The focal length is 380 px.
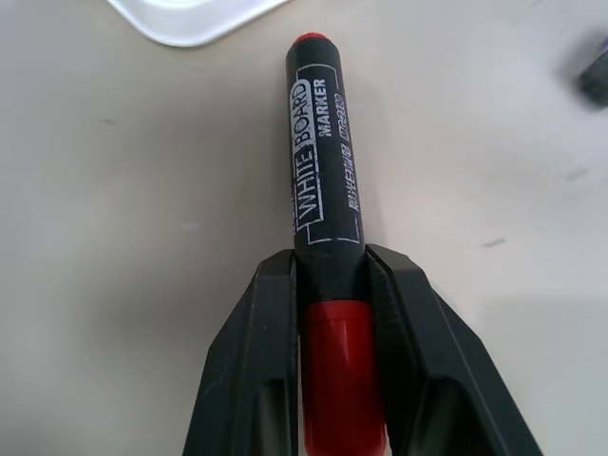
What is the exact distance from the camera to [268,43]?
12.7cm

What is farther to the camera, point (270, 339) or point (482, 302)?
point (482, 302)

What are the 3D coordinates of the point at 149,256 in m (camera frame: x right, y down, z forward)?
(-0.041, 0.008, 0.102)

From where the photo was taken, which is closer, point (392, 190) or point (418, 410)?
point (418, 410)

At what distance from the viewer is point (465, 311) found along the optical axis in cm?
10.1

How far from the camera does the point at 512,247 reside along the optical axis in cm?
10.6

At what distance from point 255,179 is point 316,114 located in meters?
0.028

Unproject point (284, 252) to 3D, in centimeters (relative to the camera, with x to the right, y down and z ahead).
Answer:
(-0.3, 0.6, 9.2)

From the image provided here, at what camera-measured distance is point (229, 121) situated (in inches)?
4.69

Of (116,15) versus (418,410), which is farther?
(116,15)

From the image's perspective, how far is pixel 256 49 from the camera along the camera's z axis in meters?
0.126

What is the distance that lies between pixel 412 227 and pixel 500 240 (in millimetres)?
25

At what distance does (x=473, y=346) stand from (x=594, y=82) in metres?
0.113

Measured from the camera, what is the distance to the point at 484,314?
0.328 ft

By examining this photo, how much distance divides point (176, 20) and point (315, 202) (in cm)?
8.7

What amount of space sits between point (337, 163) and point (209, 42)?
69 mm

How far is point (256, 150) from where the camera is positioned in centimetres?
11.7

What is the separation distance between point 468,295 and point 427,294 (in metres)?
0.039

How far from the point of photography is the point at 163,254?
0.103m

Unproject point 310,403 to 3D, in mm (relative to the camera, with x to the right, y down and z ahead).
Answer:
(2, 36, 76)

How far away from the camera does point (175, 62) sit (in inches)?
4.84
